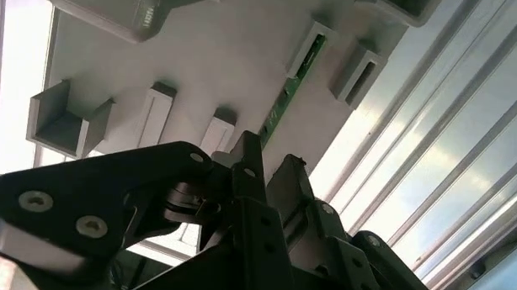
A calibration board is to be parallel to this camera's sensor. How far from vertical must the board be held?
About 64 degrees
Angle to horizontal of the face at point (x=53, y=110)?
About 87 degrees
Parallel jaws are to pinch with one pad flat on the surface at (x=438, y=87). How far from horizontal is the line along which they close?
About 90 degrees
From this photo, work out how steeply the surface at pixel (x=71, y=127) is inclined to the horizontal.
About 81 degrees
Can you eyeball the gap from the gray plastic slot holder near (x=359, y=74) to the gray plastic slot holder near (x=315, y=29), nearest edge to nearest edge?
About 2 centimetres
